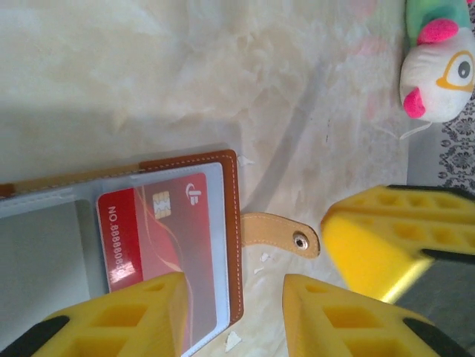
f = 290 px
(1) If the robot turns its camera a little to the left, does the red credit card seen at [159, 238] move toward the middle of the view?
[A] no
[B] yes
Solution: [B]
(2) Suppose the picture is rotated 180 degrees. Which side of the gripper would the plush toy seen at [439, 67] then be on, left or right?
[A] left
[B] right
Solution: [A]
(3) If this photo were mirrored by mistake, on which side of the red credit card seen at [159, 238] would the plush toy seen at [439, 67] appear, right or left?
[A] left
[B] right
Solution: [A]
